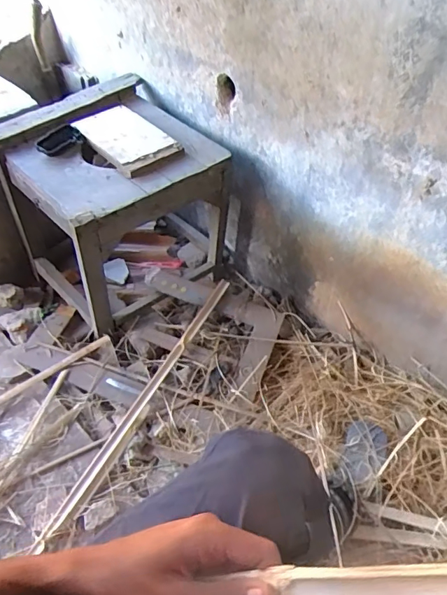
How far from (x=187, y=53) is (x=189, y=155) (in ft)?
0.806

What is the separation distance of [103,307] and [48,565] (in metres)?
0.838

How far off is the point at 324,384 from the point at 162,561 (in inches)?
35.19

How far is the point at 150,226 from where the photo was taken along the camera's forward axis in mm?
1466

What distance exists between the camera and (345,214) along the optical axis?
40.82 inches

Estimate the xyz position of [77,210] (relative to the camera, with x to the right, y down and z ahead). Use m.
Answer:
(-0.307, -0.184, 0.974)

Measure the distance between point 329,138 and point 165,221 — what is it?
652 millimetres

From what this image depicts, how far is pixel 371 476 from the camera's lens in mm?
940

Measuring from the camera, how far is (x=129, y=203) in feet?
3.219

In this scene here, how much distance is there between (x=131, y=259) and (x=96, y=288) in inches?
15.79

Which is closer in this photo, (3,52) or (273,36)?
(273,36)

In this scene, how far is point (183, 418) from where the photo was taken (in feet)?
3.576

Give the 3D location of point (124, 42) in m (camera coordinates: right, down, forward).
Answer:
(-0.274, -0.708, 1.284)

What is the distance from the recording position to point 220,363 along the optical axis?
1186 mm

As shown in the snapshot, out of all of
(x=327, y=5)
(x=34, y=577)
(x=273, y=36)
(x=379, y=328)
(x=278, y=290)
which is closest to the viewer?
(x=34, y=577)

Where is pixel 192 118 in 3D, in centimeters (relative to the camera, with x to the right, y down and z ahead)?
(-8.2, -46.8, 121.1)

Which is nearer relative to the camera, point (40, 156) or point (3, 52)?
point (40, 156)

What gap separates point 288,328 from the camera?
127.0cm

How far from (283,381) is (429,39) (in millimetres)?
784

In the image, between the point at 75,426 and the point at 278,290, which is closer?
the point at 75,426

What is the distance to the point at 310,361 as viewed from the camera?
120.9 cm

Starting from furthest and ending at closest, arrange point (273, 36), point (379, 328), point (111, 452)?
point (379, 328), point (111, 452), point (273, 36)

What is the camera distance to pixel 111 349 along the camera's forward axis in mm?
1225
